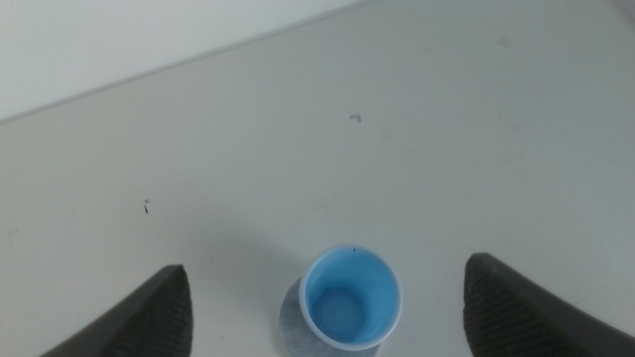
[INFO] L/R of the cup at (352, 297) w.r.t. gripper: Right
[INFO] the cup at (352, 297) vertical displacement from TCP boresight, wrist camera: Down: 16 cm
